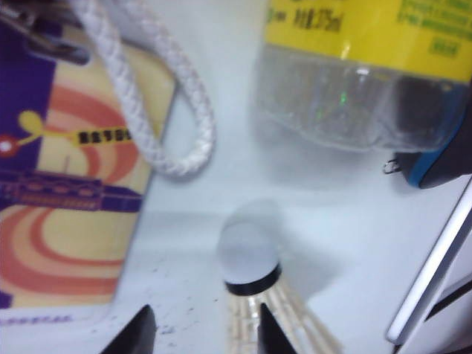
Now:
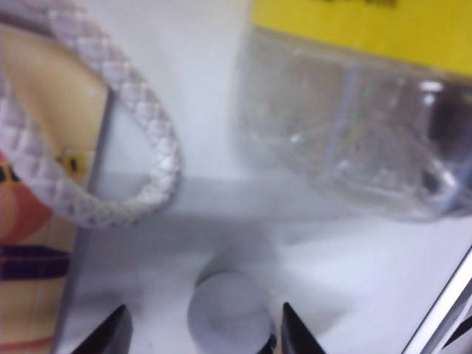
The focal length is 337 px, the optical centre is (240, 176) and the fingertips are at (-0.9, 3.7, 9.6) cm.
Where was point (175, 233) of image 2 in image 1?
[210, 188]
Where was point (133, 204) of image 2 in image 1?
[186, 160]
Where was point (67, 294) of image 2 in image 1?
[136, 227]
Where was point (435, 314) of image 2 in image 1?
[418, 285]
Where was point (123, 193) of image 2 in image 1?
[178, 154]
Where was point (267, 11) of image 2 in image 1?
[274, 33]
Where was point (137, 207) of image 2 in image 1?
[189, 162]
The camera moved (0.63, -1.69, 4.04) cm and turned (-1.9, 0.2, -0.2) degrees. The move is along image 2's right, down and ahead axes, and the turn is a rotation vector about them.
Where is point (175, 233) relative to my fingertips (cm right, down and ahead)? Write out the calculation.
In image 1: (210, 188)
Lens distortion: small
With the camera's turn undone = (210, 188) rotated by (1.9, -0.2, 0.2) degrees = (209, 177)
Shift in y = 177 - 233 = -56 px
Pixels from centre = 177 - 176 = 1 px
Depth = (focal length * move down - pixels from centre * move ahead) / shift = (337 * (-1.69) - 1 * 4.04) / (-56) = (-569.53 - 4.04) / (-56) = -573.57 / (-56) = 10.2 cm
Right of the camera = (x - centre x) * depth / focal length = (175 - 240) * 10.2 / 337 = -2.0 cm
Down from the camera = (y - centre y) * depth / focal length = (233 - 176) * 10.2 / 337 = 1.7 cm
From the fingertips = (right, down, depth) - fingertips = (-2.0, 1.7, 10.2) - (-0.9, 3.7, 9.6) = (-1.1, -2.0, 0.6) cm
Between the fingers? no
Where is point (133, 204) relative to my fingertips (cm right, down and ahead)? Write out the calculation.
In image 1: (186, 160)
Lens distortion: small
With the camera's turn undone = (186, 160) rotated by (1.9, -0.2, 0.2) degrees = (185, 149)
Shift in y = 149 - 204 = -55 px
Pixels from centre = 149 - 176 = -27 px
Depth = (focal length * move down - pixels from centre * move ahead) / shift = (337 * (-1.69) - (-27) * 4.04) / (-55) = (-569.53 - (-109.08)) / (-55) = -460.45 / (-55) = 8.4 cm
Right of the camera = (x - centre x) * depth / focal length = (133 - 240) * 8.4 / 337 = -2.7 cm
Down from the camera = (y - centre y) * depth / focal length = (204 - 176) * 8.4 / 337 = 0.7 cm
From the fingertips = (right, down, depth) - fingertips = (-2.7, 0.7, 8.4) - (-0.9, 3.7, 9.6) = (-1.8, -3.0, -1.2) cm
Between the fingers? no
